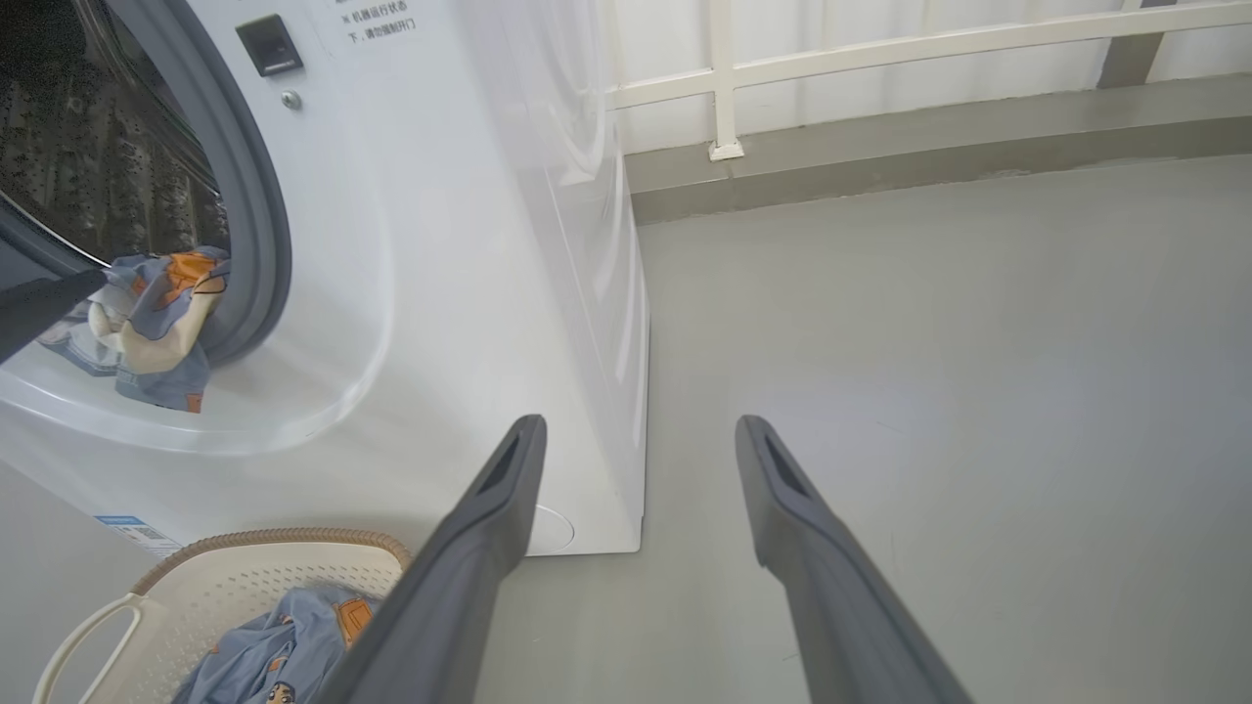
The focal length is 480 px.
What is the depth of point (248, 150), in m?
0.233
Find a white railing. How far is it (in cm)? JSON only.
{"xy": [1071, 30], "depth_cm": 82.9}
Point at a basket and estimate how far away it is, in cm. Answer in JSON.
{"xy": [219, 583], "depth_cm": 43.5}
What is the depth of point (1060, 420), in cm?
49.5
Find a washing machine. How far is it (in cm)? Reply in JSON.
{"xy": [432, 311], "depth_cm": 27.4}
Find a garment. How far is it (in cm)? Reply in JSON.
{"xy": [128, 333], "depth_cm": 27.3}
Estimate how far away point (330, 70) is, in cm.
19.9
